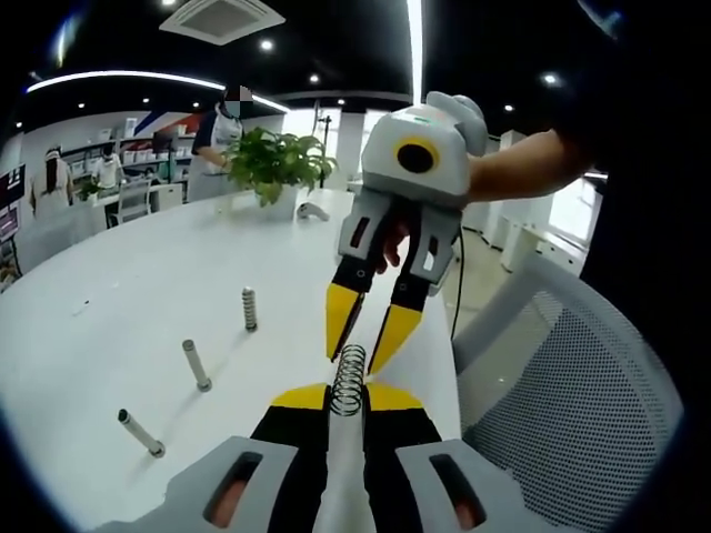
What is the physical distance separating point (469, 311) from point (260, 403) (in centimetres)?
213.0

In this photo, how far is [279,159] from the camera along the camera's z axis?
0.66m

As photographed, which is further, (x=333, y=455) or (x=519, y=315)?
(x=519, y=315)

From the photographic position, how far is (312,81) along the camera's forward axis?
339.3cm

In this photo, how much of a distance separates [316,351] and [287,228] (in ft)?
1.70

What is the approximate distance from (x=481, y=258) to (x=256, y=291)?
3869mm

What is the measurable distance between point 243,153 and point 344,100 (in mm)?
4878

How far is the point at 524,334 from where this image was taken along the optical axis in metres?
0.22

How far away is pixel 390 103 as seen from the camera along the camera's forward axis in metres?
3.98

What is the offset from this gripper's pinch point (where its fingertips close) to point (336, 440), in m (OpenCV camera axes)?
(-0.016, 0.076, 0.042)

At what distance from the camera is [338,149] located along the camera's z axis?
4.66m

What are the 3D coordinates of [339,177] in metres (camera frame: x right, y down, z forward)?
(-0.252, -2.071, 4.623)

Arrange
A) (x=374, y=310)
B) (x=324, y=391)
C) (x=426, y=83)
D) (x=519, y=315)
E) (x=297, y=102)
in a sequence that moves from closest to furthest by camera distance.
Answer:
(x=324, y=391) < (x=519, y=315) < (x=374, y=310) < (x=426, y=83) < (x=297, y=102)

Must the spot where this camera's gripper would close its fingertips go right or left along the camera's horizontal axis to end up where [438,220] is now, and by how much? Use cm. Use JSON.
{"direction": "right", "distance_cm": 6.0}

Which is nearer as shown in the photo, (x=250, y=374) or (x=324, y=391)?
(x=324, y=391)

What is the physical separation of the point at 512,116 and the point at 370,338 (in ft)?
16.67

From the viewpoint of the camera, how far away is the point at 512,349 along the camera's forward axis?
0.745 ft

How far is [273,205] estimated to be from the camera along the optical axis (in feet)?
2.43

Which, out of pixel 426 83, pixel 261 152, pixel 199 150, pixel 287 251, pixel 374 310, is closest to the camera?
pixel 374 310

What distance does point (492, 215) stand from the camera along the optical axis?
419.3cm

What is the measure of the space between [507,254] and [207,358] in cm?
402.1

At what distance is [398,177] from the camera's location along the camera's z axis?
0.15 meters

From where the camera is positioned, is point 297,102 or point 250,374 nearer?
point 250,374

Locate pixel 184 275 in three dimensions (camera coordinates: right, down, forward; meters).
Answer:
(-0.308, 0.000, 0.356)

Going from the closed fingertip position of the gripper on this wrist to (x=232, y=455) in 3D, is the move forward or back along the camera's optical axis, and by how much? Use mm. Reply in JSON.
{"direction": "back", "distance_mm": 71}

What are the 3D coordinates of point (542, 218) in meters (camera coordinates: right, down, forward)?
(3.388, -1.022, 3.049)

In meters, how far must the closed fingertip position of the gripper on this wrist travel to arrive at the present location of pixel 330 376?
0.12
